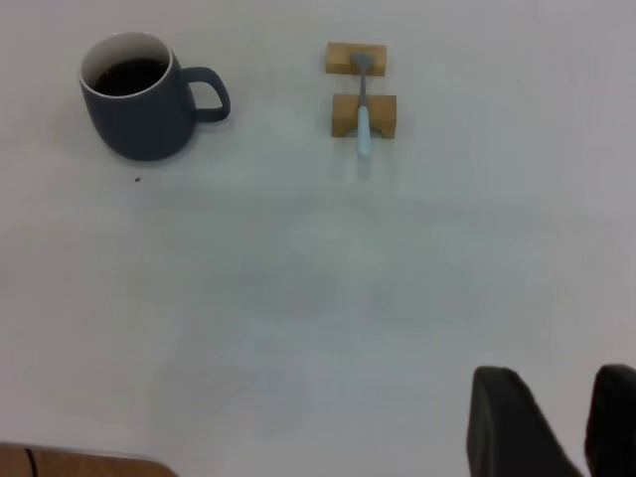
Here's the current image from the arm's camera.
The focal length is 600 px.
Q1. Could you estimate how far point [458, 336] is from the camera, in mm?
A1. About 483 mm

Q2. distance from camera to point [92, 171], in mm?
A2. About 556 mm

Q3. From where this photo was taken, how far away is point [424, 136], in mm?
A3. About 582 mm

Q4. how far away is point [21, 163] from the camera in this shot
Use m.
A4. About 0.560 m

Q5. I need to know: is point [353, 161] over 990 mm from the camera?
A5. No

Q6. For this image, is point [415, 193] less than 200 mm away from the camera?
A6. No

